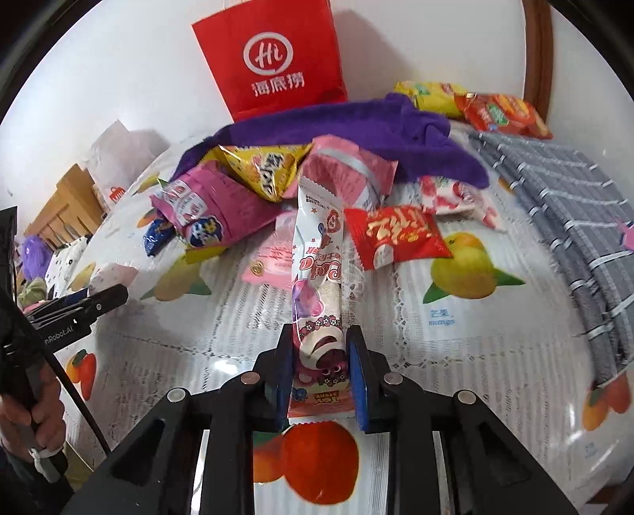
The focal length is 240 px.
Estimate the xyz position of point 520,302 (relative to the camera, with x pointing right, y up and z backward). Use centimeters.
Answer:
(13.9, -2.3, -12.8)

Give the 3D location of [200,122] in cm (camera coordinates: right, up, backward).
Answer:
(-31.3, 38.1, -48.8)

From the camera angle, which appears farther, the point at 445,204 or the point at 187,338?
the point at 445,204

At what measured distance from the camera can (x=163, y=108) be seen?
1.434ft

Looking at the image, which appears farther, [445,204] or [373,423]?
[445,204]

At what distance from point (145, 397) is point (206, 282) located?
11.1cm

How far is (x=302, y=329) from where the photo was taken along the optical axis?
0.344 feet

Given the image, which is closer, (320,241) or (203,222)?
(320,241)

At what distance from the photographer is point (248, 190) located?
0.20 meters

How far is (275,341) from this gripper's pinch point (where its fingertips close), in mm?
35

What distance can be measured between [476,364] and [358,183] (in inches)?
5.84

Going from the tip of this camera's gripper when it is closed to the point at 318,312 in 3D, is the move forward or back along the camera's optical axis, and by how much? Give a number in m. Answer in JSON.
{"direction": "back", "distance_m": 0.023}

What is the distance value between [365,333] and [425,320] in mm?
38

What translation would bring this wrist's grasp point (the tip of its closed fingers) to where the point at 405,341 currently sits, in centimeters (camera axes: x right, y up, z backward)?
(4.7, -0.5, -0.2)

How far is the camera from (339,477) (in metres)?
0.09

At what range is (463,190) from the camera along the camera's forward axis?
0.607ft

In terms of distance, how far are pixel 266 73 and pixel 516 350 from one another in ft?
1.60

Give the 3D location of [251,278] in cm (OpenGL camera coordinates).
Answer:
(-5.0, -0.6, -16.8)

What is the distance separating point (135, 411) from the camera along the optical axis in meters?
0.12

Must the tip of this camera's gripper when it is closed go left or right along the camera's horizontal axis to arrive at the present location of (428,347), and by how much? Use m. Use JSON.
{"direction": "right", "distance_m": 0.060}

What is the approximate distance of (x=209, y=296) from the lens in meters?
0.18

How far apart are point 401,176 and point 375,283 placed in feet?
0.41

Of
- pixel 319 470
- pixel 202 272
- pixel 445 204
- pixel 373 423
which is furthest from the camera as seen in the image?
pixel 202 272

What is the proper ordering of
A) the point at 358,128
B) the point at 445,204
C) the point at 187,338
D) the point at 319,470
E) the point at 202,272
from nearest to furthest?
the point at 319,470, the point at 187,338, the point at 445,204, the point at 202,272, the point at 358,128

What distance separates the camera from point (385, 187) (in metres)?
0.19

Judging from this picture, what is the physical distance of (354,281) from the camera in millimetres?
164

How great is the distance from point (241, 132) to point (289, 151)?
24.2 centimetres
